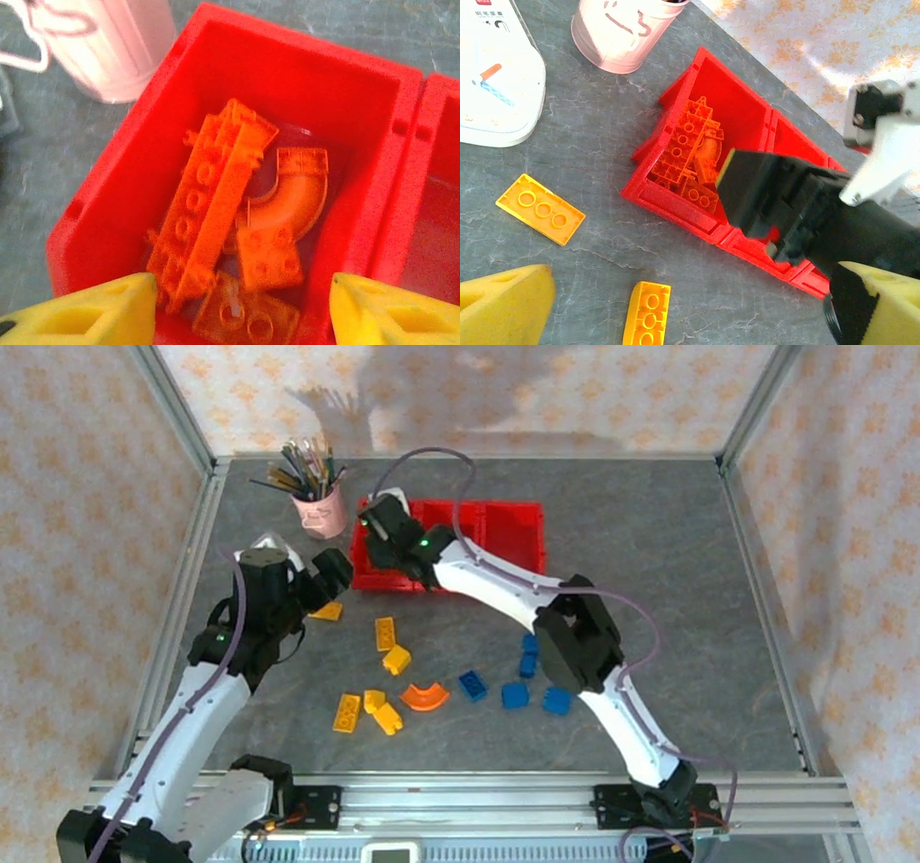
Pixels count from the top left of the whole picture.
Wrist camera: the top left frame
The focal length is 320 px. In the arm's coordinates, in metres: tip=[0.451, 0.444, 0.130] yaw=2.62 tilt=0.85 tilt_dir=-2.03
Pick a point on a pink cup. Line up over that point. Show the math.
Pink cup: at (111, 28)
Where the gripper would land: (253, 294)
Error right in the picture: about -0.078 m
Error up in the picture: about 0.142 m
Picture right, in the arm's axes = (cos(yaw), sin(yaw)) = (cos(2.62), sin(2.62)) = (-0.867, 0.498)
Picture up, in the arm's axes = (-sin(yaw), cos(yaw)) = (-0.498, -0.867)
Move = error right * picture right + error up * picture up = -0.078 * (-0.867, 0.498) + 0.142 * (-0.498, -0.867) = (-0.003, -0.162) m
Target = tip + move = (0.451, 0.444) + (-0.003, -0.162) = (0.448, 0.282) m
Distance to move = sqrt((-0.003)^2 + (-0.162)^2) = 0.162 m
Lined up before the move (within 0.02 m)? 0.162 >= 0.02, so no
